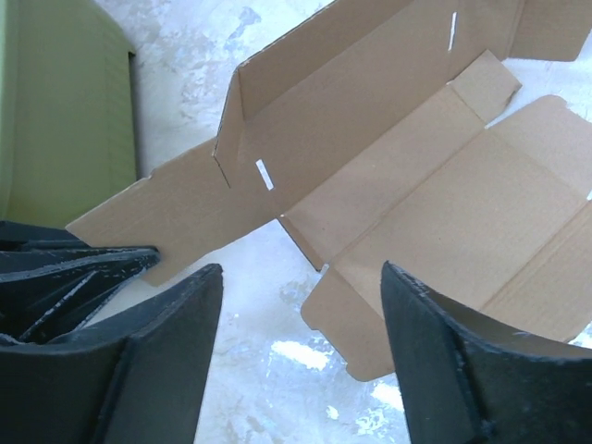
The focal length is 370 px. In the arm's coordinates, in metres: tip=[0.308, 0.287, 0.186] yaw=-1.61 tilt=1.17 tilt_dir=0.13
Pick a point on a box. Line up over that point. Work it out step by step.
Box: pixel (358, 139)
Spot straight below the gripper: (365, 295)
Gap right in the image ≈ 0.003 m
Gap up in the image ≈ 0.115 m
Image right, in the arm's axes = (cos(yaw), sin(yaw)) = (cos(-1.61), sin(-1.61)) = (-0.039, -0.999)
Image up, in the arm's axes = (-sin(yaw), cos(yaw)) = (0.999, -0.039)
Move = gap right × image right + gap up × image up = 0.003 × (-0.039, -0.999) + 0.115 × (0.999, -0.039) = (0.115, -0.007) m
Target = tip + move = (0.308, 0.287) + (0.115, -0.007) = (0.423, 0.280) m
Length of the move = √(0.115² + (-0.007)²) = 0.115 m
Lined up before the move (within 0.02 m)? 0.115 ≥ 0.02, so no
